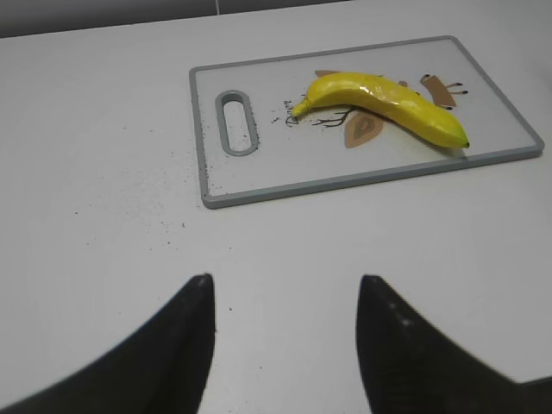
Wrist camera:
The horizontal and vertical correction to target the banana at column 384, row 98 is 0.110 m right and 0.010 m up.
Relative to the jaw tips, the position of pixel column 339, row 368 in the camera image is lower.
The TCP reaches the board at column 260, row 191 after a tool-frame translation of 0.022 m left, 0.070 m down and 0.292 m forward.
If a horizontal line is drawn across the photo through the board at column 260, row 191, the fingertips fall below it.
